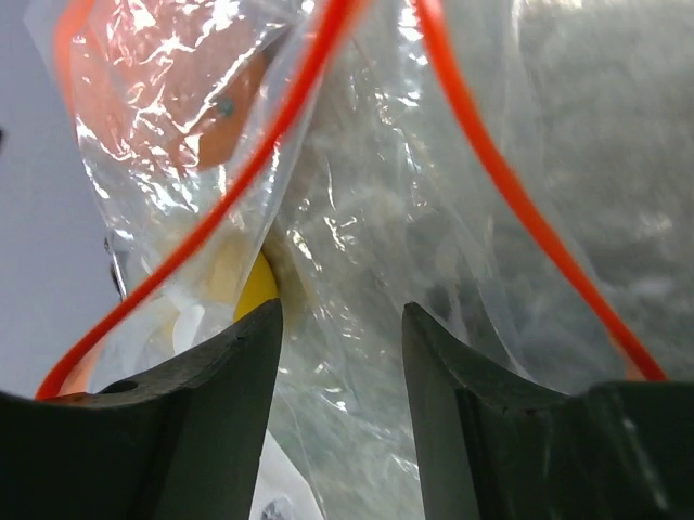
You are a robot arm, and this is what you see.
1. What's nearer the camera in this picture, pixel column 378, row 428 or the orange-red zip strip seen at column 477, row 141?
orange-red zip strip seen at column 477, row 141
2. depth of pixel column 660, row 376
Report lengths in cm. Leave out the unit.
9.5
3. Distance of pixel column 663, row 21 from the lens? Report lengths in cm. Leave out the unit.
7.4
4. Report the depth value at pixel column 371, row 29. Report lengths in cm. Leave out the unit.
12.8
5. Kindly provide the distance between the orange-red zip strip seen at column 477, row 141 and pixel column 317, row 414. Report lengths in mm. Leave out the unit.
218
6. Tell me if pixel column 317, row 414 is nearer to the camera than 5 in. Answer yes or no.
no
